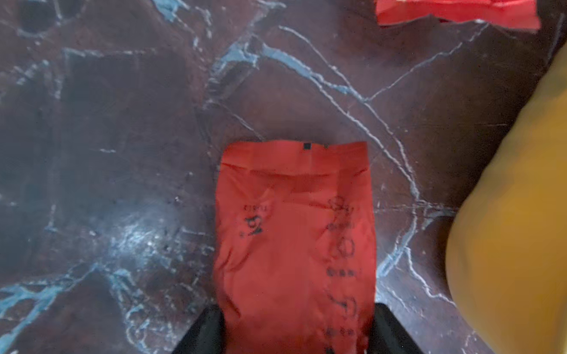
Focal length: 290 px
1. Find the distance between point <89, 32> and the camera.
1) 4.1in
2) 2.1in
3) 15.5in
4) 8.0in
1
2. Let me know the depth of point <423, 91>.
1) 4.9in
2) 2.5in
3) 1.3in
1
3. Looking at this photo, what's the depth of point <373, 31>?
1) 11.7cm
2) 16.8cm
1
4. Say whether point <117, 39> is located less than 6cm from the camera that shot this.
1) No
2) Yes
1
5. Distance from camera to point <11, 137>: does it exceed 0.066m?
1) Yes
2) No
1
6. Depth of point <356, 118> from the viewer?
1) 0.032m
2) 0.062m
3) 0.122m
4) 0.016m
3
